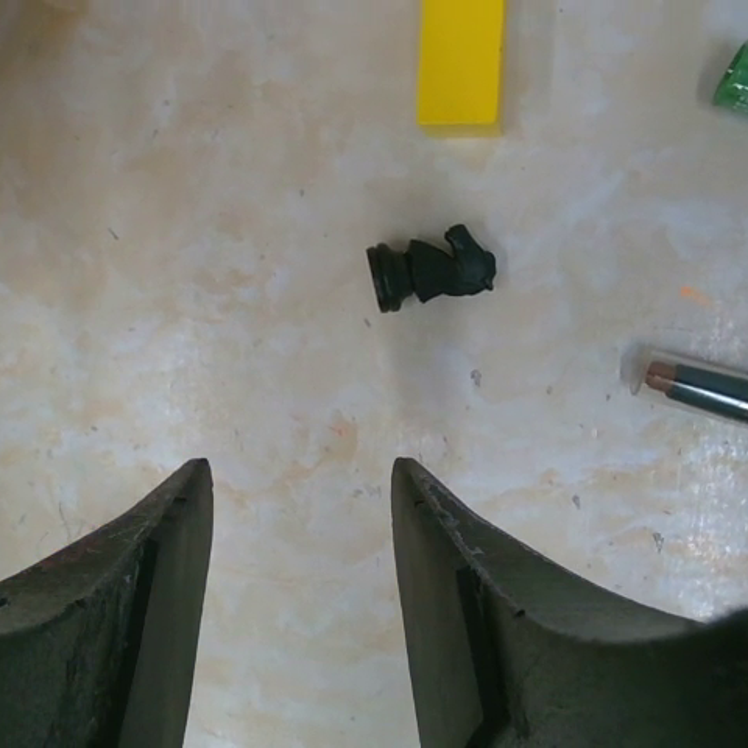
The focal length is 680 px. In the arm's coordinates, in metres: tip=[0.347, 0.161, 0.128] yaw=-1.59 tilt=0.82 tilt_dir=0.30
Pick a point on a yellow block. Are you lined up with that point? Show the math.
Yellow block: at (458, 86)
Going straight down, the gripper lands at: (401, 403)
Error right in the picture ≈ 0.023 m
Error up in the picture ≈ 0.103 m
Picture right, in the arm's axes = (cos(yaw), sin(yaw)) = (cos(-1.59), sin(-1.59)) = (-0.019, -1.000)
Picture up, in the arm's axes = (-sin(yaw), cos(yaw)) = (1.000, -0.019)
Move = error right × picture right + error up × picture up = 0.023 × (-0.019, -1.000) + 0.103 × (1.000, -0.019) = (0.103, -0.025) m
Target = tip + move = (0.347, 0.161) + (0.103, -0.025) = (0.450, 0.136) m
Length of the move = √(0.103² + (-0.025)²) = 0.106 m
Lined up (within 0.02 m)? 0.106 ≥ 0.02, so no
